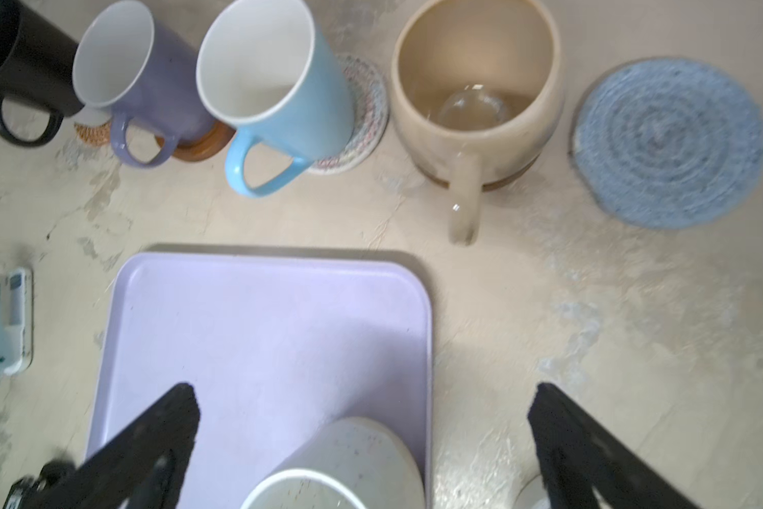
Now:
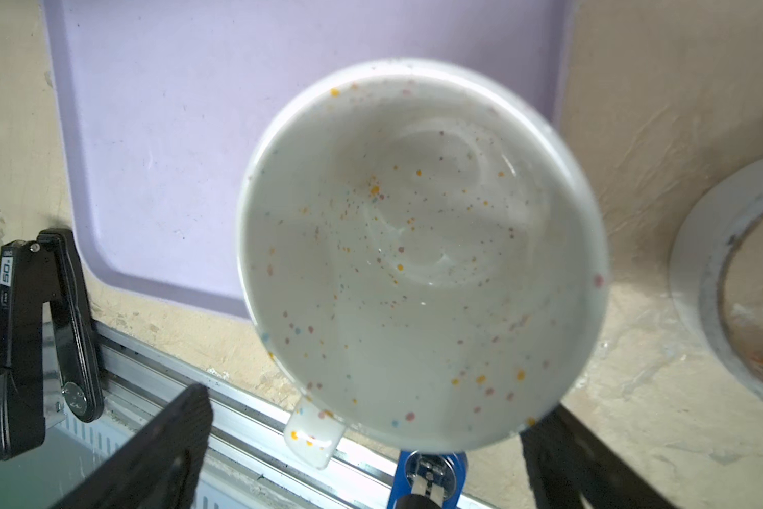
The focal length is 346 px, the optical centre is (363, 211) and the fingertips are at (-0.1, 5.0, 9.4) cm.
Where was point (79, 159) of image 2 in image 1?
[104, 406]
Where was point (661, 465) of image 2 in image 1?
out of view
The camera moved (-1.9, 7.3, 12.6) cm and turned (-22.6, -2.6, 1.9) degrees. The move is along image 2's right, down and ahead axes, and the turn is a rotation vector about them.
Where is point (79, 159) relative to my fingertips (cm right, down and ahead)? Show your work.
Match in image 1: (104, 406)
Lens distortion: small, but non-square pixels can throw off triangulation
Depth by eye ≈ 24.9 cm
Right of the camera ≈ -20.5 cm
Down from the camera ≈ -3.5 cm
From the fingertips = (right, down, depth) − fingertips = (-20.5, -3.5, 24.9) − (-0.1, 5.0, 9.4) = (-20.4, -8.5, 15.5) cm
Between the fingers? no
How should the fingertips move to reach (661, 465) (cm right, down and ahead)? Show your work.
Match in image 1: out of view, so can't triangulate
Depth by eye ≈ 15.7 cm
Right of the camera ≈ 13.6 cm
Down from the camera ≈ 10.9 cm
From the fingertips = (right, down, depth) − fingertips = (13.6, 10.9, 15.7) − (-0.1, 5.0, 9.4) = (13.7, 5.9, 6.3) cm
Between the fingers? no
